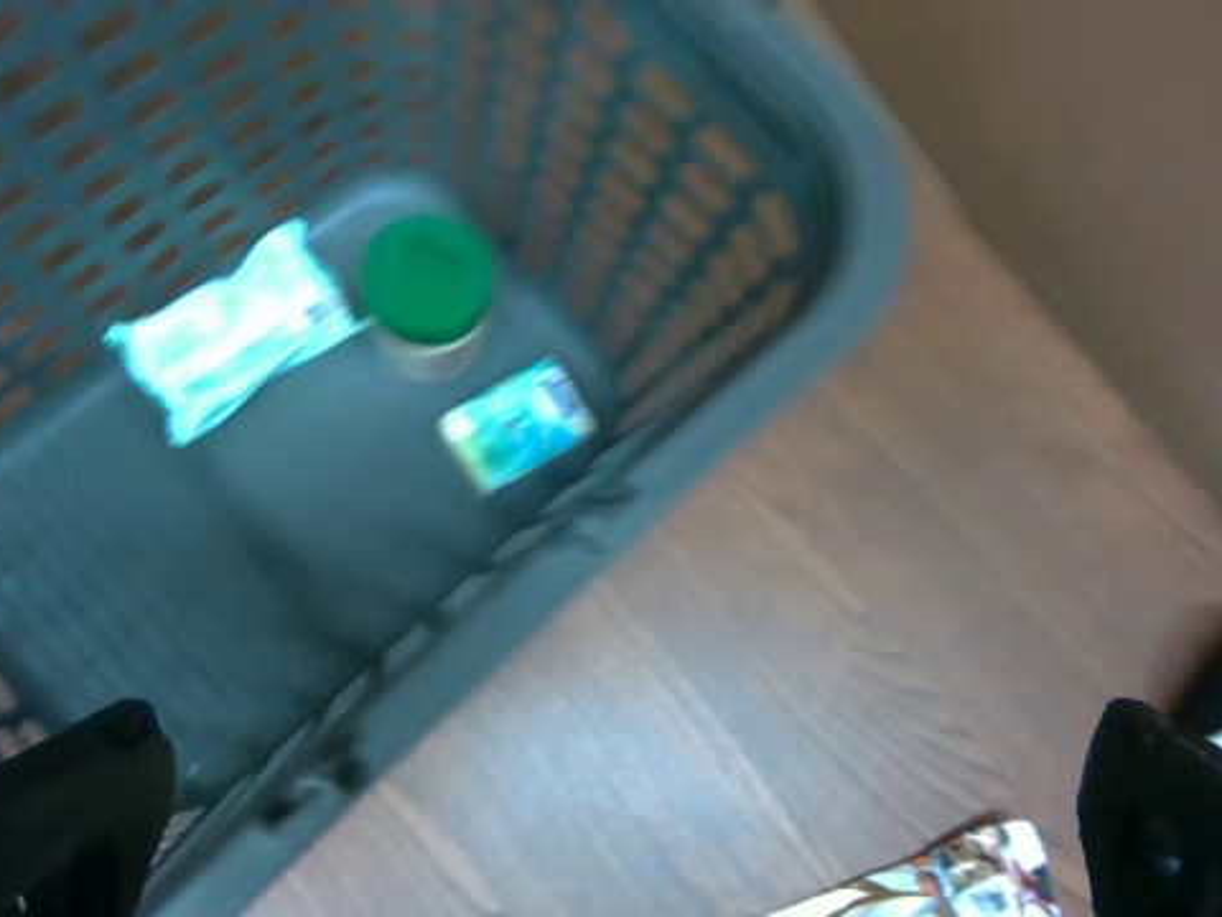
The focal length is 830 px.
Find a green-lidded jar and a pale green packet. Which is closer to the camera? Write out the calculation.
Green-lidded jar: at (428, 258), depth: about 42.1 cm
Pale green packet: at (525, 421), depth: about 46.6 cm
Depths: 42.1 < 46.6
Closer: green-lidded jar
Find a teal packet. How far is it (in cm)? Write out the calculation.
Location: (263, 317)
Opposite edges: (145, 388), (330, 276)
Size in pixels = sqrt((330 - 145)^2 + (388 - 276)^2) = 216 px
Physical size: about 11.7 cm
Depth = focal length * physical size / size in pixels = 830 * 11.7 / 216 = 45.0 cm
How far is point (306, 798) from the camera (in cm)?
20.6
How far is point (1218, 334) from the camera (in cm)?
53.0
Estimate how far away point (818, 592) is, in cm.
52.8
